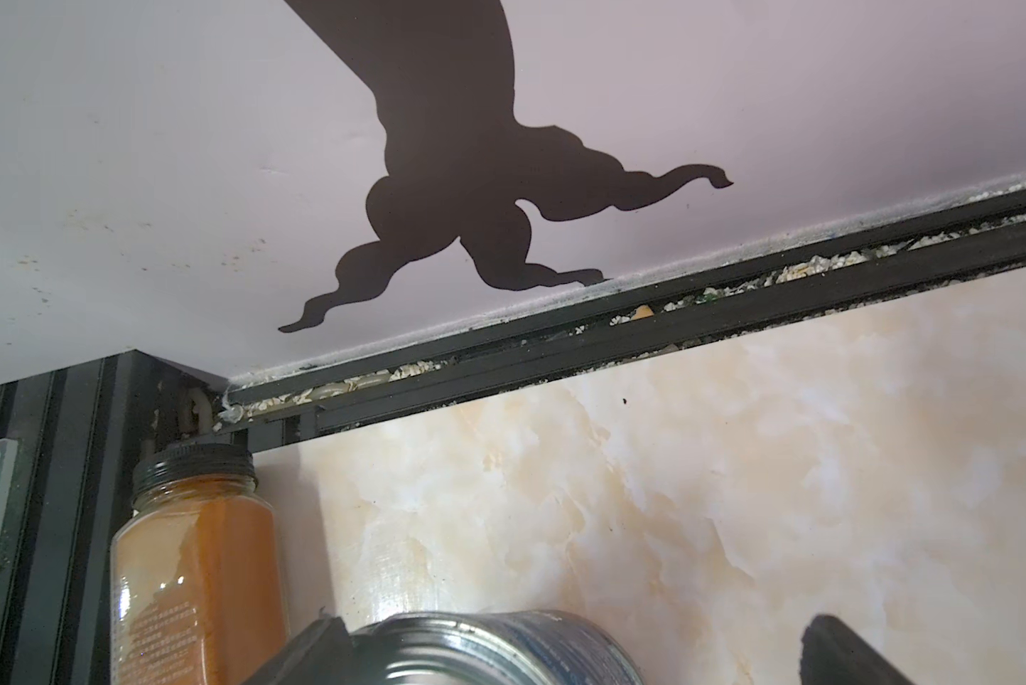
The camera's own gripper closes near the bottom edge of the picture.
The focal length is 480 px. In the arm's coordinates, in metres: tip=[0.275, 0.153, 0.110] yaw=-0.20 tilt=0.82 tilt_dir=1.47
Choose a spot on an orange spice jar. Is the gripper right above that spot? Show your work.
Orange spice jar: at (196, 599)
Going straight down, the gripper lands at: (594, 604)
Error right in the picture ≈ -0.141 m
Error up in the picture ≈ 0.004 m
Picture right, in the arm's axes = (cos(yaw), sin(yaw)) = (cos(-0.20), sin(-0.20)) = (0.980, -0.199)
Picture up, in the arm's axes = (-sin(yaw), cos(yaw)) = (0.199, 0.980)
Move = error right * picture right + error up * picture up = -0.141 * (0.980, -0.199) + 0.004 * (0.199, 0.980) = (-0.137, 0.032) m
Goal = tip + move = (0.275, 0.153) + (-0.137, 0.032) = (0.138, 0.185) m
Length of the move = sqrt((-0.137)^2 + 0.032^2) = 0.141 m
Lined up (within 0.02 m)? 0.141 >= 0.02, so no
